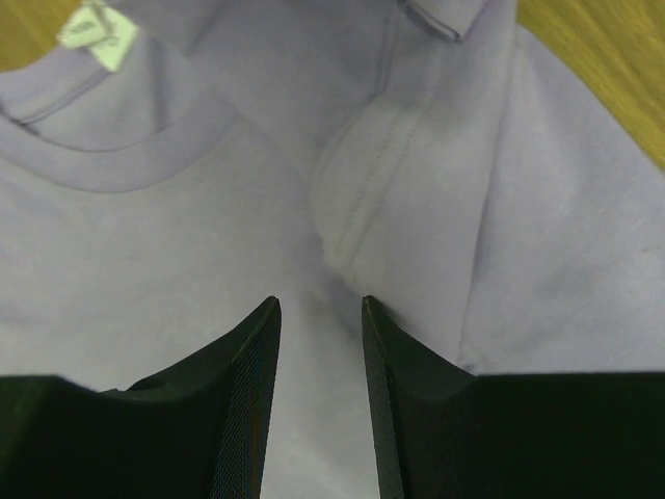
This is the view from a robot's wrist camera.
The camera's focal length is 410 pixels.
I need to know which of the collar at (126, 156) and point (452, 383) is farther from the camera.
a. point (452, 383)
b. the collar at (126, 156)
b.
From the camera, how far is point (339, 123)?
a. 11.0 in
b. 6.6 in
b.
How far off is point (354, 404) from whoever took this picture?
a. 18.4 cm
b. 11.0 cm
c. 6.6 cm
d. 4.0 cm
a.
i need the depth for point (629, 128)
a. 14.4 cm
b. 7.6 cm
a.
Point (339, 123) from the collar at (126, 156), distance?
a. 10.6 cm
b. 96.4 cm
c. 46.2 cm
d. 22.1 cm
a.
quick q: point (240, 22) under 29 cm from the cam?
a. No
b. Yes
b.
